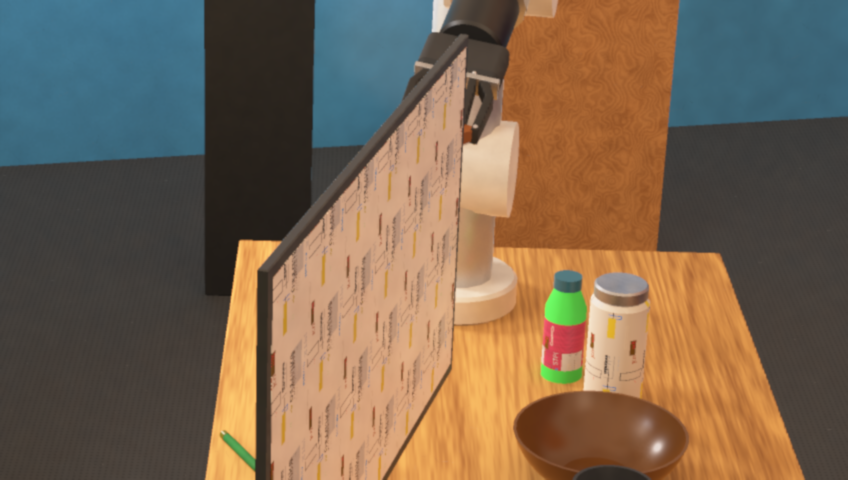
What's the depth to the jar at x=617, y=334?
Relative to the camera, the jar at x=617, y=334 sits at a depth of 212 cm.
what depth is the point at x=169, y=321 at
The distance between the lens and the point at x=169, y=321 is 446 cm.
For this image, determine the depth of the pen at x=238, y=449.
In camera coordinates, the pen at x=238, y=449 has a depth of 206 cm.
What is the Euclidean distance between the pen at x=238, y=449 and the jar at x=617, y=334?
distance from the pen at x=238, y=449 to the jar at x=617, y=334 is roughly 40 cm
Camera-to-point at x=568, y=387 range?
In this image, the depth of the point at x=568, y=387 is roughly 223 cm.
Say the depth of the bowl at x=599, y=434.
The bowl at x=599, y=434 appears at a camera distance of 210 cm.
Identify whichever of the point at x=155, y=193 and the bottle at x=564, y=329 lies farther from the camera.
Of the point at x=155, y=193 and the bottle at x=564, y=329, the more distant from the viewpoint is the point at x=155, y=193.
